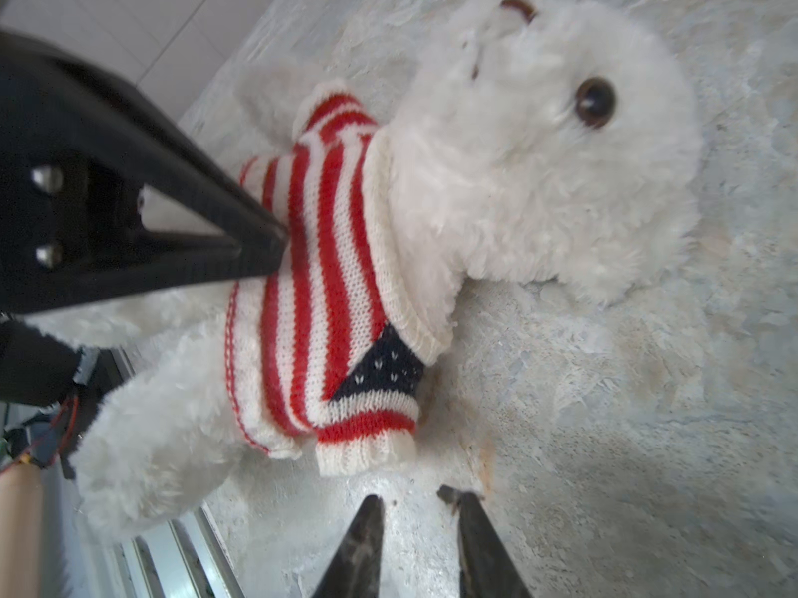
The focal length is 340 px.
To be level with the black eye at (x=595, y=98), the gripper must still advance 7.1 cm.
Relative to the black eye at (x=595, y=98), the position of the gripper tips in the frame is lower.
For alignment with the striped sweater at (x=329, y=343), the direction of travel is left.
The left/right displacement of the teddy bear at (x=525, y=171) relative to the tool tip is 4.4 cm right.
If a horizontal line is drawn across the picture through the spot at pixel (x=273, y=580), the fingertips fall above it.
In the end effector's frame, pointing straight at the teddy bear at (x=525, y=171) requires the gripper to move up.
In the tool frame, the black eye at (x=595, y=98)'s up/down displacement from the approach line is 10.0 cm up.
